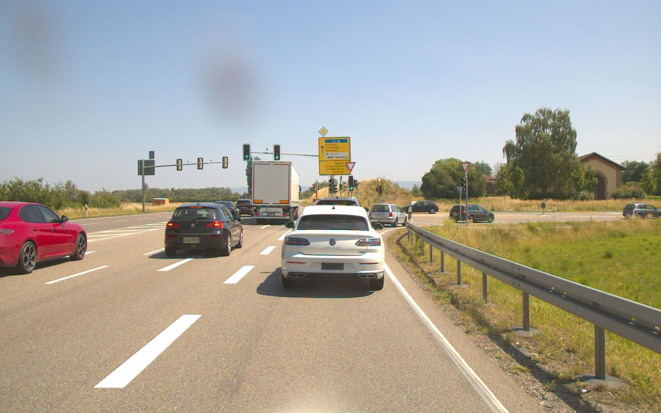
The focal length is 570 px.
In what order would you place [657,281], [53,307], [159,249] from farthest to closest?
[657,281] → [159,249] → [53,307]

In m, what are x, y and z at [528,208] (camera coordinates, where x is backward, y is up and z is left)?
(-72.79, -0.28, -25.24)

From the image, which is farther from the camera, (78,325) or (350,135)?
(350,135)

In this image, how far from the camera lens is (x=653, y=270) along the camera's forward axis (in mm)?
25578

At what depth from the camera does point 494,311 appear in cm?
835

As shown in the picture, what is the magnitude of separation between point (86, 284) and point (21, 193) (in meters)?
38.6

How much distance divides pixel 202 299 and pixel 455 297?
403cm

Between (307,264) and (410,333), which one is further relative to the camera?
(307,264)

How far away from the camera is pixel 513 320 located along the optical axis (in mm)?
7348

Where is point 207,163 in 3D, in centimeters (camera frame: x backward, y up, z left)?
(-6951, 499, 1490)

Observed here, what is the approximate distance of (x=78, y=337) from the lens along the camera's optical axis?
6.54m

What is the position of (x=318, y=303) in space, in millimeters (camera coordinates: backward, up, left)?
(-8849, -1431, 194)

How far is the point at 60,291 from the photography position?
9.76 m

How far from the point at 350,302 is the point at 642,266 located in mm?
23807

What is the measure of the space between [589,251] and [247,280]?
28070 millimetres

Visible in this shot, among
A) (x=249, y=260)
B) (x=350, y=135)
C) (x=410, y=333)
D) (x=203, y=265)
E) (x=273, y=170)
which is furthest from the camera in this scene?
(x=350, y=135)

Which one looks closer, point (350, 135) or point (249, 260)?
point (249, 260)

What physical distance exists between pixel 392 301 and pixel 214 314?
9.25 feet

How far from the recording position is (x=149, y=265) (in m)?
13.9

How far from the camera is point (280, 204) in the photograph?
36.9 m

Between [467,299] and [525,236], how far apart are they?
31217 mm

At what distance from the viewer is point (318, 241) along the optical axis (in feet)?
30.4

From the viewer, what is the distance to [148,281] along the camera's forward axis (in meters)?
11.1
